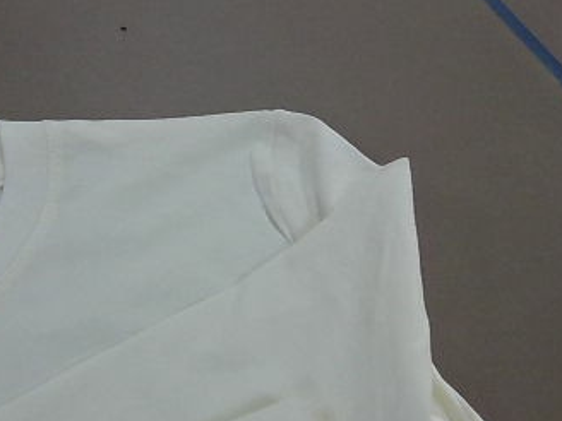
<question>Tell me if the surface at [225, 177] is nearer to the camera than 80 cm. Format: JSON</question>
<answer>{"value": true}</answer>
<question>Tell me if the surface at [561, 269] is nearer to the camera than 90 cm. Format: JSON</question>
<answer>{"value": true}</answer>
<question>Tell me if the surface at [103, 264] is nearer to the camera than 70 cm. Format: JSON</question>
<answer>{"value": true}</answer>
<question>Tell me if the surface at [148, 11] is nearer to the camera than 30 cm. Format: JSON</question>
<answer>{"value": false}</answer>
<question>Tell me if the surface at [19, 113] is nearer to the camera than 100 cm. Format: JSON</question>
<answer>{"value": true}</answer>
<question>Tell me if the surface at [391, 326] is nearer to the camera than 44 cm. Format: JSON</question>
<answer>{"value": true}</answer>
